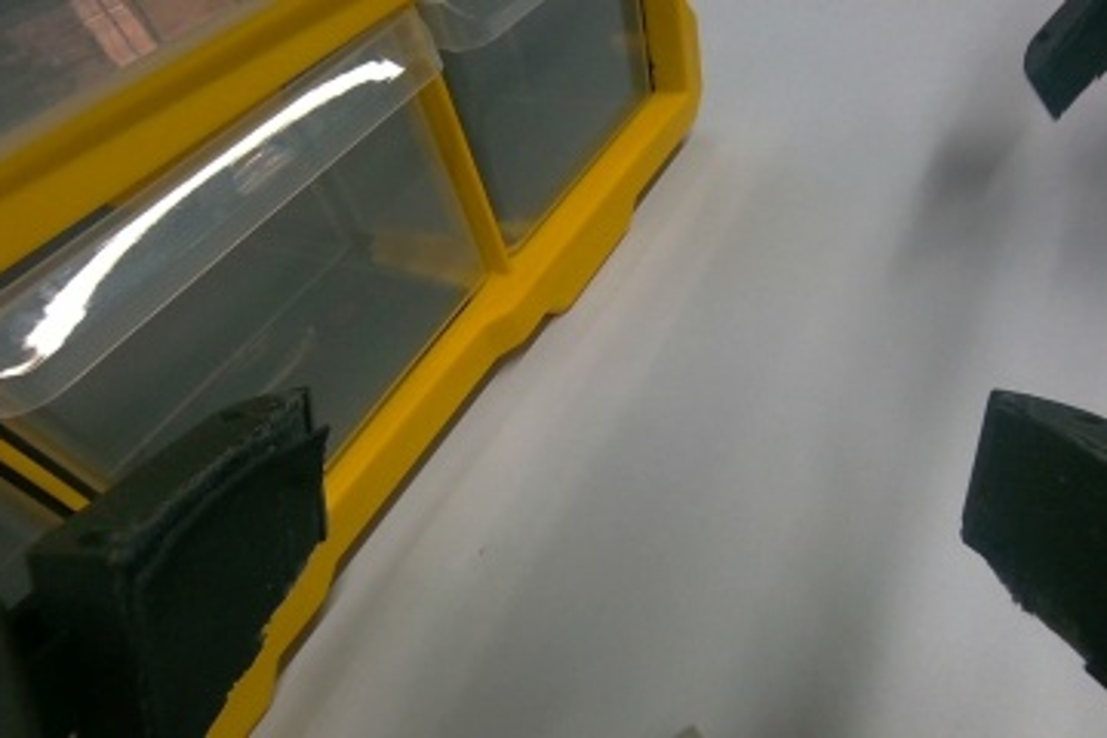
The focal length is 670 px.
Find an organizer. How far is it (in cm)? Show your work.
Pixel: (278, 275)
Endpoints: (47, 453), (445, 176)
Size in the image = sqrt((445 - 47)^2 + (453 - 176)^2) = 485 px
True size ≈ 11.2 cm
Depth = focal length * true size / size in the image = 670 * 11.2 / 485 = 15.5 cm
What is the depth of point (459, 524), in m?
0.186
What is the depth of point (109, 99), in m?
0.107
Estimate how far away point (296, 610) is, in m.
0.160
